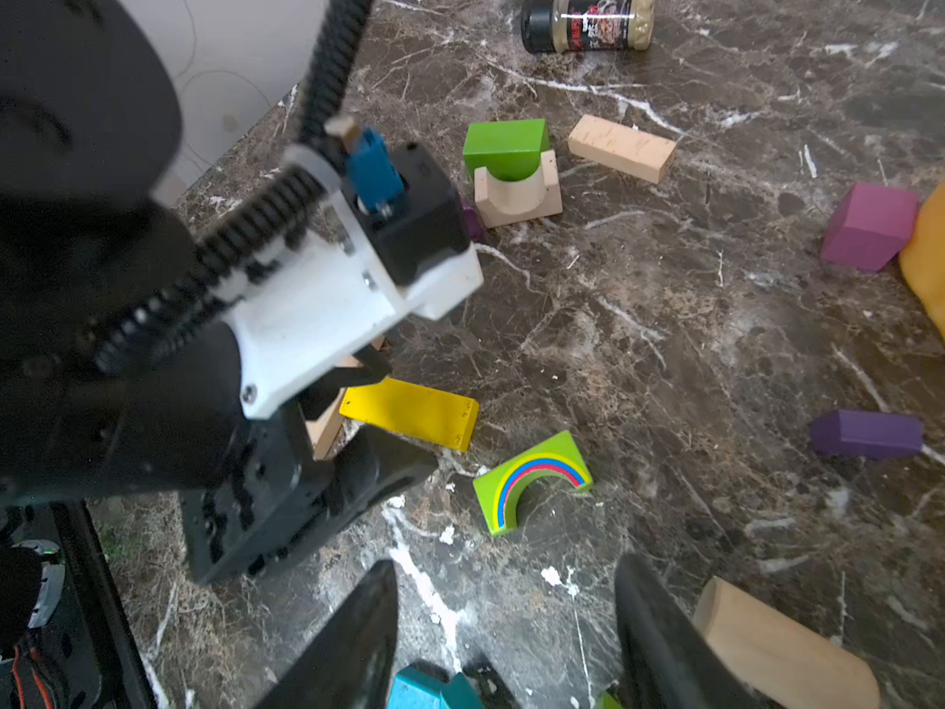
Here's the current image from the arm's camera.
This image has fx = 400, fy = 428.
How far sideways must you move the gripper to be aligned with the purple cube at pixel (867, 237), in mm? Maybe 193 millimeters right.
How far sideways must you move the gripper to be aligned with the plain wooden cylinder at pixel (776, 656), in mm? Maybe 109 millimeters right.
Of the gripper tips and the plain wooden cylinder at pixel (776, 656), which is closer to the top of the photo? The gripper tips are nearer the top of the photo than the plain wooden cylinder at pixel (776, 656).
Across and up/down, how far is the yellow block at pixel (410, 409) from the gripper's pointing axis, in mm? To center the yellow block at pixel (410, 409) on the tool axis, the gripper moves 61 millimeters left and 56 millimeters down.
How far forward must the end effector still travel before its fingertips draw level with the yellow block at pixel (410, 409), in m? Approx. 0.147 meters.
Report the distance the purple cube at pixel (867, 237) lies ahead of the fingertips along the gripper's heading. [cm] Close to 15.5 centimeters.
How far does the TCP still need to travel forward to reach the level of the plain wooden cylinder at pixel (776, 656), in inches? The plain wooden cylinder at pixel (776, 656) is 1.2 inches ahead.
